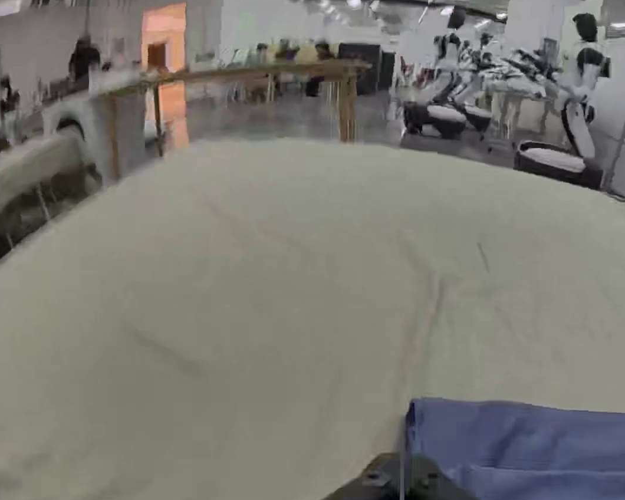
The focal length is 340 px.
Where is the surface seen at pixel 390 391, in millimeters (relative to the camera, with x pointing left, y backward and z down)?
(-60, -246, 113)

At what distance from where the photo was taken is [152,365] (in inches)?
10.59

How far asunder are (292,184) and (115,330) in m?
0.373

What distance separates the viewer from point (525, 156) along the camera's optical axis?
2.098 m

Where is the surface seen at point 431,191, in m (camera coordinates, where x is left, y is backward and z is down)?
(-0.217, -0.597, -0.115)

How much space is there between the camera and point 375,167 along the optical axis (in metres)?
0.680

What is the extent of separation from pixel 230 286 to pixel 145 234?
18.9 centimetres

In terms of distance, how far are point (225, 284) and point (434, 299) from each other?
8.91 inches

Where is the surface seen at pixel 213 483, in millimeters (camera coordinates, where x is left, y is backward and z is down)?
(78, -188, 151)

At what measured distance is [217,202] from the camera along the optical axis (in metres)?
0.528

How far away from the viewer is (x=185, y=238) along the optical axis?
0.439m

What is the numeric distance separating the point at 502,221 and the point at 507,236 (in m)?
0.054

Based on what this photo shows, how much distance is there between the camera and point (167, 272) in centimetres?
37.8

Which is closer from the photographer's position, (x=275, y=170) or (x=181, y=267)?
(x=181, y=267)

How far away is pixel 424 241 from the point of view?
0.440 meters

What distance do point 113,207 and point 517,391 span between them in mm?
642

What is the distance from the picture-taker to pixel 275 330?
11.96 inches

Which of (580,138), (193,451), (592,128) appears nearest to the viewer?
(193,451)

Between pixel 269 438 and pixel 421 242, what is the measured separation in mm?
323

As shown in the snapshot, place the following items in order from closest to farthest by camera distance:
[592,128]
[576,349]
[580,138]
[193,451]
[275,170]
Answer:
[193,451] < [576,349] < [275,170] < [580,138] < [592,128]

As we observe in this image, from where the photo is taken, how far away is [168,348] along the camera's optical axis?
0.940 feet

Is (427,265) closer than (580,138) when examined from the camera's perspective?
Yes

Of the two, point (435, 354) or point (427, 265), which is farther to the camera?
point (427, 265)
